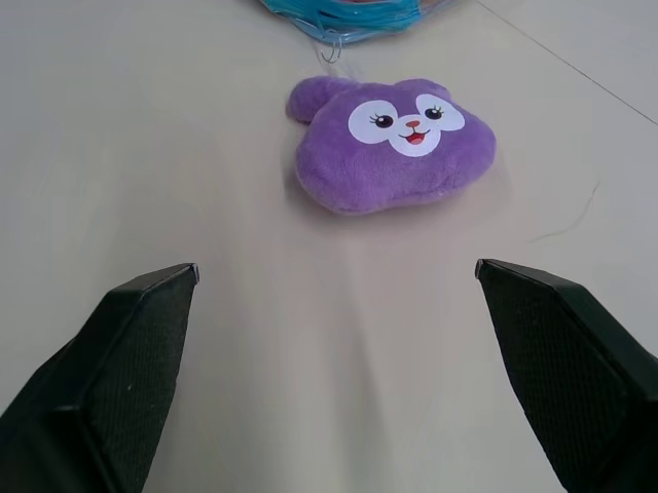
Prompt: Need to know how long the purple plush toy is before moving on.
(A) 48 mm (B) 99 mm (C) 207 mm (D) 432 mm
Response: B

